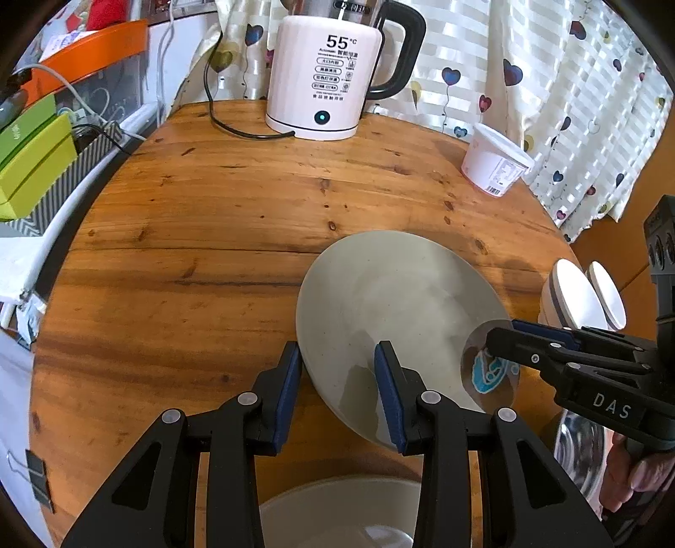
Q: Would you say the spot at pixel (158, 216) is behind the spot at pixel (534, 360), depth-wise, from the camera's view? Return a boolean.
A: true
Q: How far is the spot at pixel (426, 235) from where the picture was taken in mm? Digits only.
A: 250
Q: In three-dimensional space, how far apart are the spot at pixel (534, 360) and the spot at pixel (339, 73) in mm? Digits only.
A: 342
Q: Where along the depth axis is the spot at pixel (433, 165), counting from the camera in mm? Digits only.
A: 351
